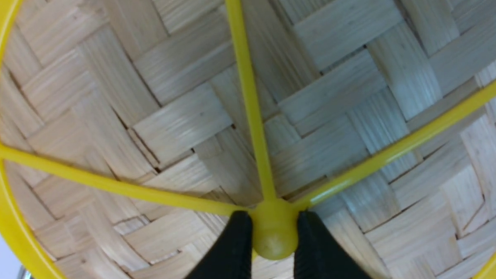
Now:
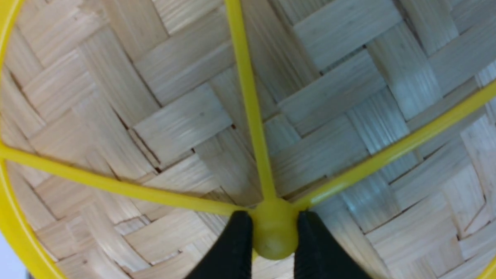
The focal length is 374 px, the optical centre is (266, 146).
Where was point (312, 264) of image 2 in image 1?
on the gripper
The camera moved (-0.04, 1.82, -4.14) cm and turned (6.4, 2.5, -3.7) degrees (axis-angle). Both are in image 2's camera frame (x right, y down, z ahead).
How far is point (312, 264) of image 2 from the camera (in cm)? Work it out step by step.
In image 1: it moves with the camera, so can't triangulate
Depth: about 9.0 cm
